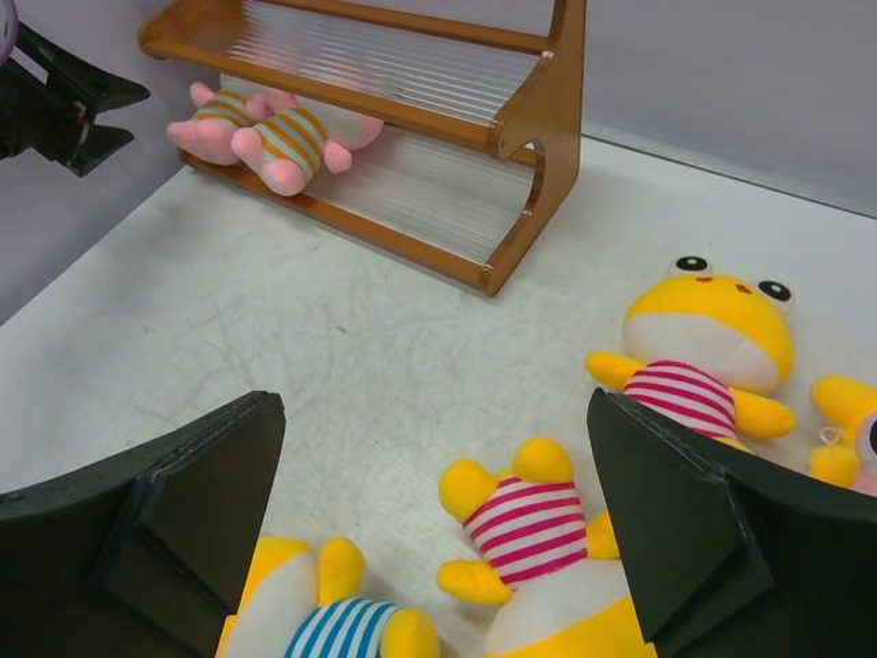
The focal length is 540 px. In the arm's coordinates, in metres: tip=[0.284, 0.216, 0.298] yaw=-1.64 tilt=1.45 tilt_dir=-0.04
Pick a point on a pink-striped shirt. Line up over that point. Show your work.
Pink-striped shirt: at (528, 531)
Where the gripper would land: (506, 555)
Error right in the picture ≈ 0.015 m
Error up in the picture ≈ 0.014 m
Picture right, in the arm's axes = (cos(yaw), sin(yaw)) = (cos(-1.64), sin(-1.64)) = (-0.069, -0.998)
Picture up, in the arm's axes = (-sin(yaw), cos(yaw)) = (0.998, -0.069)
Move = error right × picture right + error up × picture up = 0.015 × (-0.069, -0.998) + 0.014 × (0.998, -0.069) = (0.013, -0.016) m
New position = tip + move = (0.284, 0.216) + (0.013, -0.016) = (0.297, 0.200) m
Distance to move = √(0.013² + (-0.016)²) = 0.021 m
Already lined up (within 0.02 m)? 0.021 ≥ 0.02, so no
